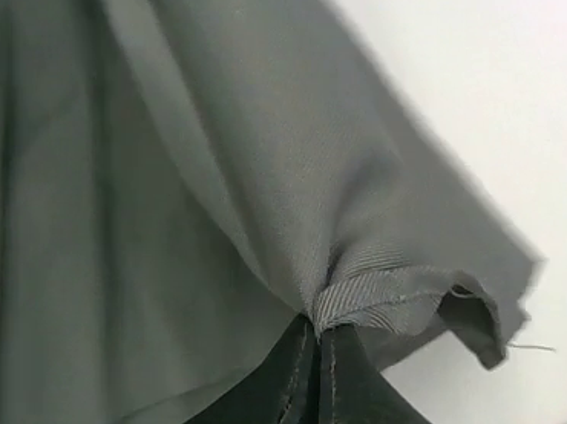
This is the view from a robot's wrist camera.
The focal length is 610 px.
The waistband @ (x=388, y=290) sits 13.9 cm from the camera.
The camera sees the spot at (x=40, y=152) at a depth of 31.6 cm.
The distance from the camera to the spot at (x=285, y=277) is 13.5 cm.
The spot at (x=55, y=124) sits 31.6 cm from the camera.
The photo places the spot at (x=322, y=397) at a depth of 9.1 cm.
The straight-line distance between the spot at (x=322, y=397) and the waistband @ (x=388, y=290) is 5.2 cm.
